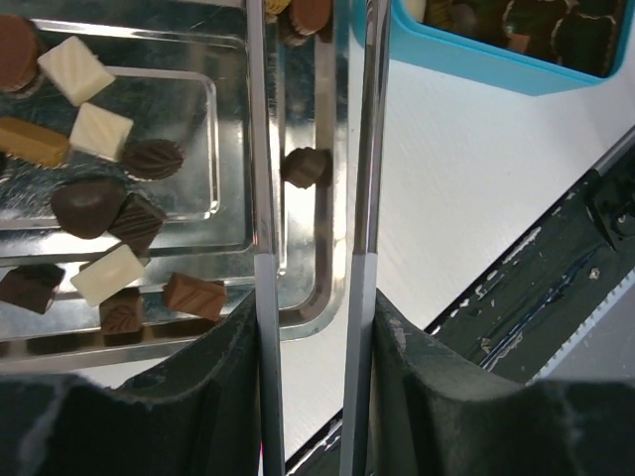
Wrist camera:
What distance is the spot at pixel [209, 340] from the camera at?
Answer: About 3.8 in
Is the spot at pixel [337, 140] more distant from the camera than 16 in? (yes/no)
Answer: No
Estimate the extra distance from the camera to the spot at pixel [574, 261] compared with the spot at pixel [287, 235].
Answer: About 3.6 in
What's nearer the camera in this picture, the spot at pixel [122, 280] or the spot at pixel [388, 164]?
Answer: The spot at pixel [122, 280]
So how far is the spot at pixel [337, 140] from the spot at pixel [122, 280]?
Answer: About 6.3 in
